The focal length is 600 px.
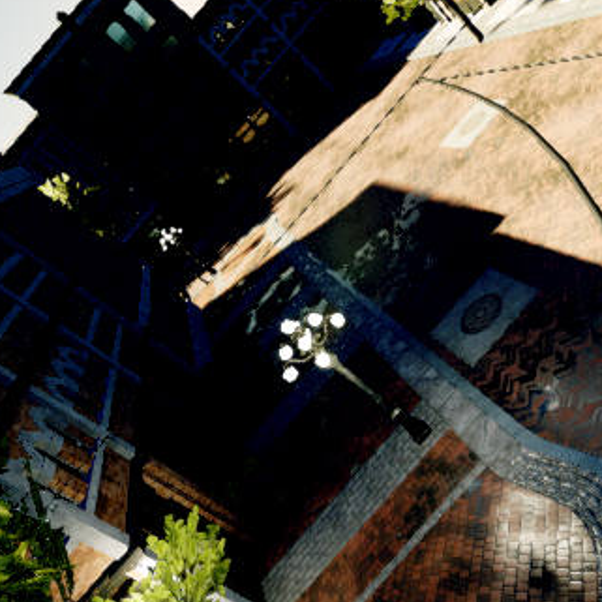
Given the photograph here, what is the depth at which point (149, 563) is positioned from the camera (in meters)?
10.3

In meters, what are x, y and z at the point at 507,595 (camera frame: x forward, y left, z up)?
(8.17, -2.88, -4.08)

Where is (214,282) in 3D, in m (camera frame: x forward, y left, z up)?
(32.41, 4.51, 1.01)

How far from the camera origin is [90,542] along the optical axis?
391 inches

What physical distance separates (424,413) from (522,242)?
181 inches

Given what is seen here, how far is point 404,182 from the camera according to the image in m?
21.1

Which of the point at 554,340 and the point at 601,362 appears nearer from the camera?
the point at 601,362

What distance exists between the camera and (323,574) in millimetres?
11305

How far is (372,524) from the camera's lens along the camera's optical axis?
11.1 metres

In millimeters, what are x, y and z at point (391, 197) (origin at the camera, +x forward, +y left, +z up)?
(21166, -3252, 3666)

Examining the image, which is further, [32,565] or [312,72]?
[312,72]

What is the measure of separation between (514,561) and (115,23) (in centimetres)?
4010

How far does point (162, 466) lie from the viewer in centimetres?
1336

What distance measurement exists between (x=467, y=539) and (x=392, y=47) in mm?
32950

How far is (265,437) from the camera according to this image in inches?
653

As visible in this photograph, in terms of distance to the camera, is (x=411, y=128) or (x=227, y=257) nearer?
(x=411, y=128)

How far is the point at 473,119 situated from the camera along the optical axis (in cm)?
1995

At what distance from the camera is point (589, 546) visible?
7.77 meters

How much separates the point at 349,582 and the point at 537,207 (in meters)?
9.13

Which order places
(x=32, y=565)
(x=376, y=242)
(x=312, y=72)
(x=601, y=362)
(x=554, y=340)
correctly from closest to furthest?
(x=32, y=565) → (x=601, y=362) → (x=554, y=340) → (x=376, y=242) → (x=312, y=72)

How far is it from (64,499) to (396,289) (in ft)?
31.9

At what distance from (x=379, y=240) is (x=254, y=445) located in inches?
300

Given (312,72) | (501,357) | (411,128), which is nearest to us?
(501,357)
